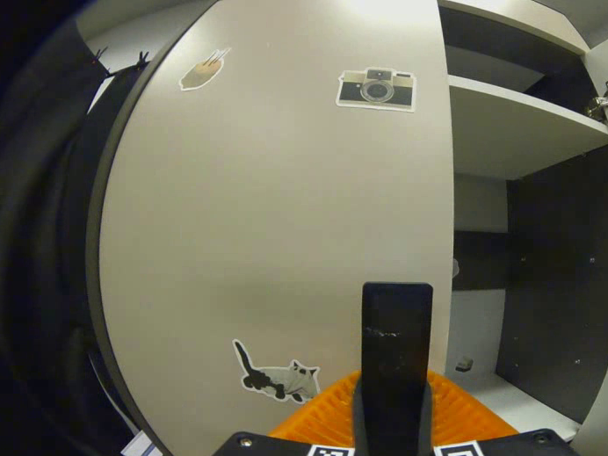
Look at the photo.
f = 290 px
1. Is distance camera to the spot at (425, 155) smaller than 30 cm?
yes
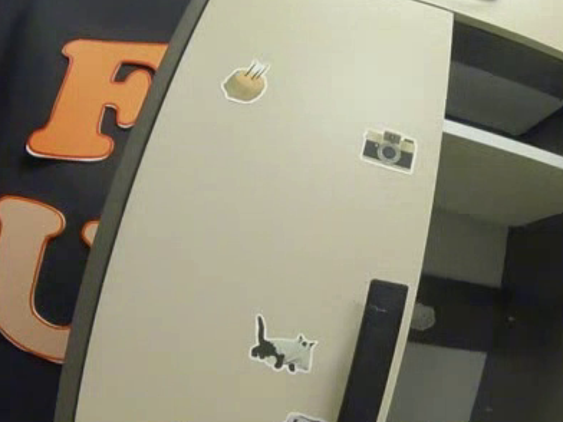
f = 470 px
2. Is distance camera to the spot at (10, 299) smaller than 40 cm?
no
